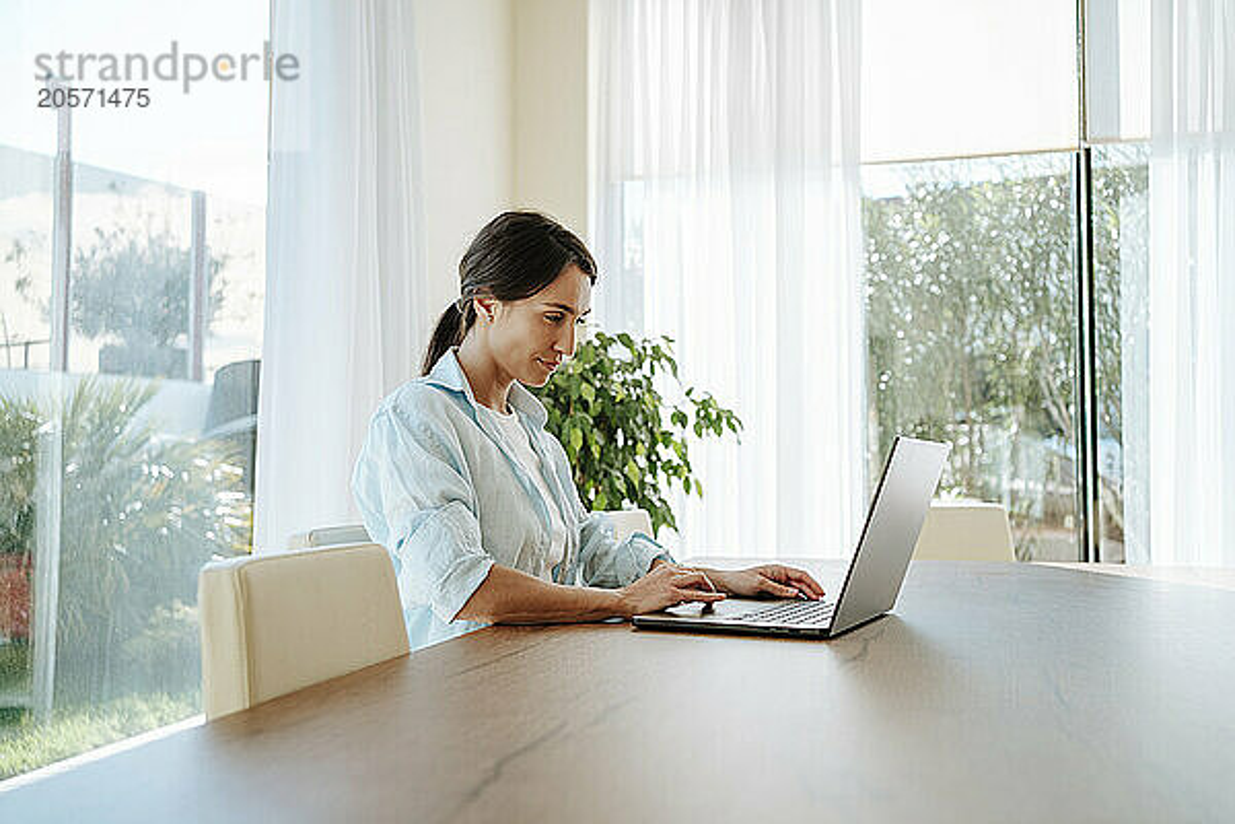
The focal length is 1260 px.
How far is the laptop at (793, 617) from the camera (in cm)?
146.4
